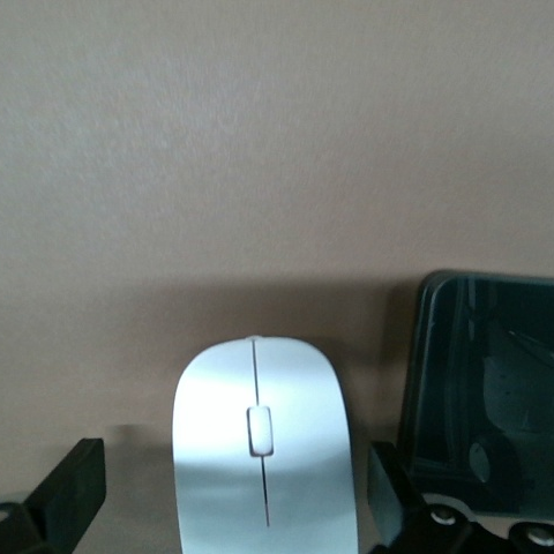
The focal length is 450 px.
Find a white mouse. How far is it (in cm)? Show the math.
Pixel: (260, 429)
Opposite edges: (173, 452), (349, 443)
Size in the image = sqrt((349 - 173)^2 + (452 - 443)^2) = 176 px
True size: about 5.6 cm
Distance = focal length * true size / size in the image = 450 * 5.6 / 176 = 14.3 cm
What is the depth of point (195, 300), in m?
0.158
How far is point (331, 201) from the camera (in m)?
0.155
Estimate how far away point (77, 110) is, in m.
0.149
